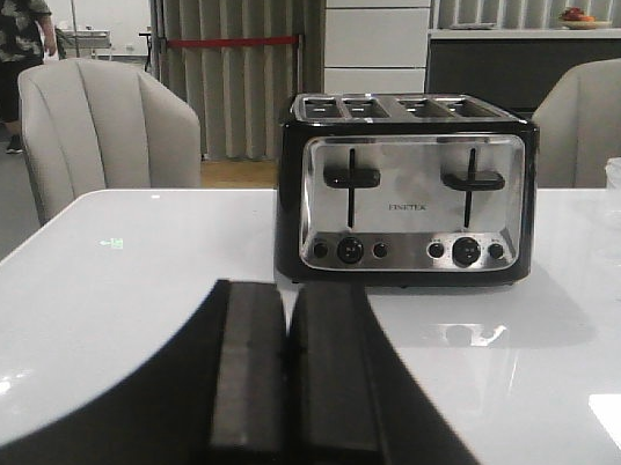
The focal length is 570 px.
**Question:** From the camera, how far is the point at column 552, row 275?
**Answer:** 64 cm.

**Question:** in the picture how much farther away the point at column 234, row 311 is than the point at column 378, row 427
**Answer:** 3 cm.

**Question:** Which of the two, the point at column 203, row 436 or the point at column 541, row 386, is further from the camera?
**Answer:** The point at column 541, row 386.

